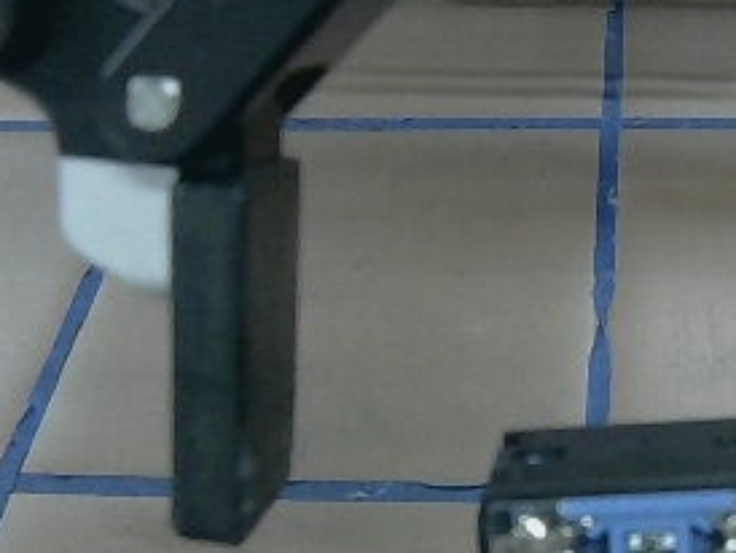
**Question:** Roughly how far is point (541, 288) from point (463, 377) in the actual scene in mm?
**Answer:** approximately 62 millimetres

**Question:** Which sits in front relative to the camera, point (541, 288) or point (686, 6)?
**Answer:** point (541, 288)

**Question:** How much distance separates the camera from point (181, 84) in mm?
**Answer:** approximately 116 millimetres

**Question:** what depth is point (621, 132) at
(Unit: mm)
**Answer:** approximately 630 millimetres

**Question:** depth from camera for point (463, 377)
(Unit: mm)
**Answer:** approximately 525 millimetres

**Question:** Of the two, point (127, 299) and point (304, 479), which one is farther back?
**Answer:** point (127, 299)

